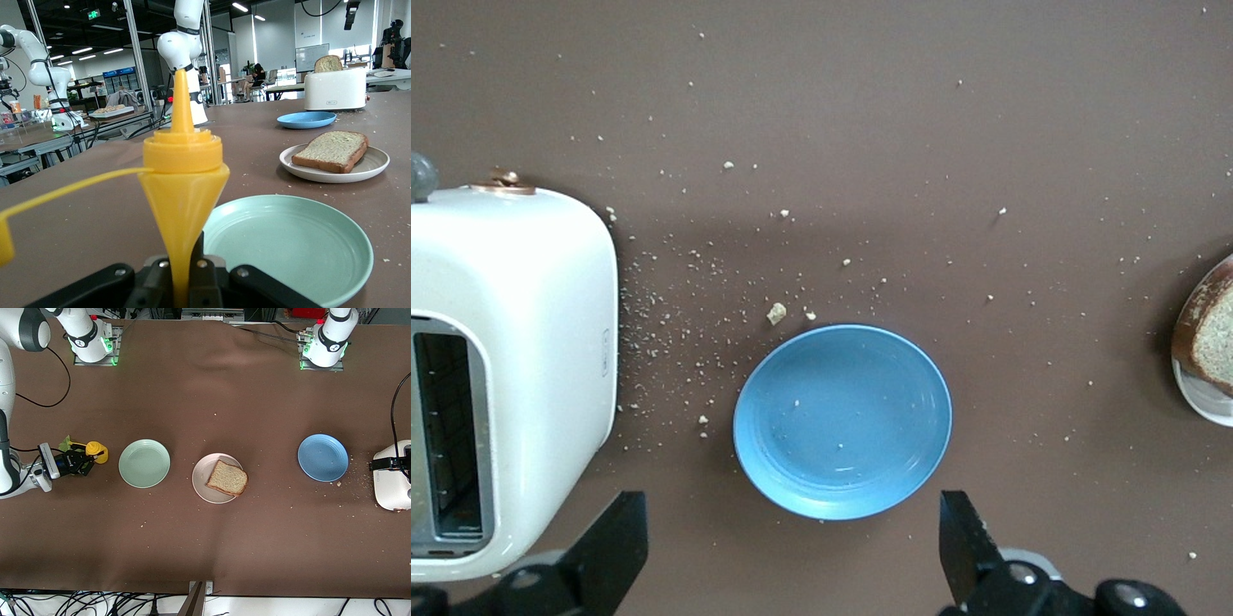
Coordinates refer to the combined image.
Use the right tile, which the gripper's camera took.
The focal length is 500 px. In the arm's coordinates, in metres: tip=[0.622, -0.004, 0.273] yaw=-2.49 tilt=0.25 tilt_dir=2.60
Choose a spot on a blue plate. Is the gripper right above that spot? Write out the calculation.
Blue plate: at (844, 419)
Spot straight below the gripper: (782, 284)
Gap right in the picture ≈ 0.050 m
Gap up in the picture ≈ -0.130 m
Picture right, in the arm's axes = (cos(yaw), sin(yaw)) = (cos(-2.49), sin(-2.49)) = (-0.795, -0.606)
Picture up, in the arm's axes = (-sin(yaw), cos(yaw)) = (0.606, -0.795)
Move = gap right × picture right + gap up × picture up = 0.050 × (-0.795, -0.606) + (-0.130) × (0.606, -0.795) = (-0.119, 0.073) m
Target = tip + move = (0.622, -0.004) + (-0.119, 0.073) = (0.503, 0.069) m
Distance to move = √((-0.119)² + 0.073²) = 0.140 m
Lined up (within 0.02 m)? 0.140 ≥ 0.02, so no
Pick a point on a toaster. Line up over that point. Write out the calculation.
Toaster: at (508, 385)
Spot straight below the gripper: (782, 284)
Gap right in the picture ≈ -0.150 m
Gap up in the picture ≈ -0.007 m
Picture right, in the arm's axes = (cos(yaw), sin(yaw)) = (cos(-2.49), sin(-2.49)) = (-0.795, -0.606)
Picture up, in the arm's axes = (-sin(yaw), cos(yaw)) = (0.606, -0.795)
Move = gap right × picture right + gap up × picture up = -0.150 × (-0.795, -0.606) + (-0.007) × (0.606, -0.795) = (0.115, 0.096) m
Target = tip + move = (0.622, -0.004) + (0.115, 0.096) = (0.737, 0.092) m
Distance to move = √(0.115² + 0.096²) = 0.150 m
Lined up to begin with (within 0.02 m)? 0.150 ≥ 0.02, so no
